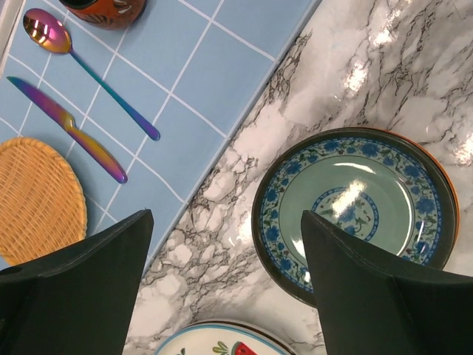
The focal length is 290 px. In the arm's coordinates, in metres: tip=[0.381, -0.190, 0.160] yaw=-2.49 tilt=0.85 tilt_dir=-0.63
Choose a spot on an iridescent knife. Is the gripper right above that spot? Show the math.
Iridescent knife: pixel (41, 100)
Going straight down, the gripper lands at: (266, 196)
Error right in the picture ≈ -0.293 m
Error up in the picture ≈ 0.106 m
Picture right, in the arm's axes = (cos(yaw), sin(yaw)) = (cos(-2.49), sin(-2.49)) = (-0.795, -0.606)
Picture up, in the arm's axes = (-sin(yaw), cos(yaw)) = (0.606, -0.795)
Move = error right × picture right + error up × picture up = -0.293 × (-0.795, -0.606) + 0.106 × (0.606, -0.795) = (0.297, 0.093) m
Goal = tip + move = (0.381, -0.190) + (0.297, 0.093) = (0.678, -0.097) m
Distance to move = √(0.297² + 0.093²) = 0.311 m
Lined up (within 0.02 m)? 0.311 ≥ 0.02, so no
